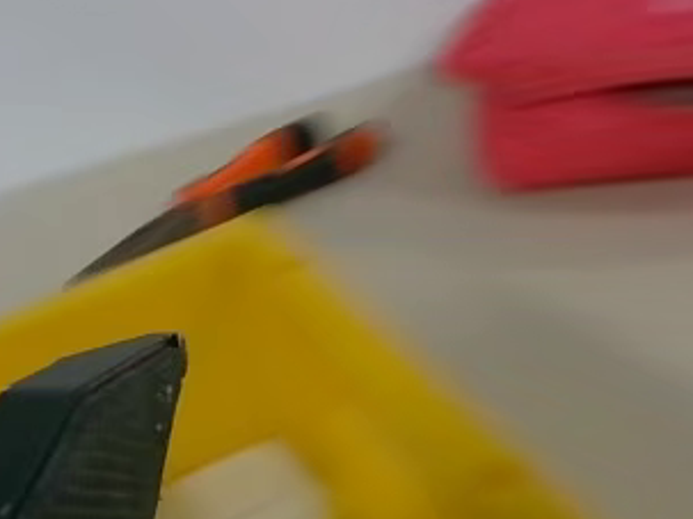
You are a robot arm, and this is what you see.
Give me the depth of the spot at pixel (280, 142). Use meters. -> That's 0.515 meters.
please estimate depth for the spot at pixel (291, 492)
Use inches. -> 8.9 inches or so.
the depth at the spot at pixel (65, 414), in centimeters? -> Around 7.2 centimeters.
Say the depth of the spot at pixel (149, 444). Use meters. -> Somewhere near 0.092 meters.
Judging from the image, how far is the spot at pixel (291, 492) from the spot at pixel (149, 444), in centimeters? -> I'd say 14.1 centimeters.
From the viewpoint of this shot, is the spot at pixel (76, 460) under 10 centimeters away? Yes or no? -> yes
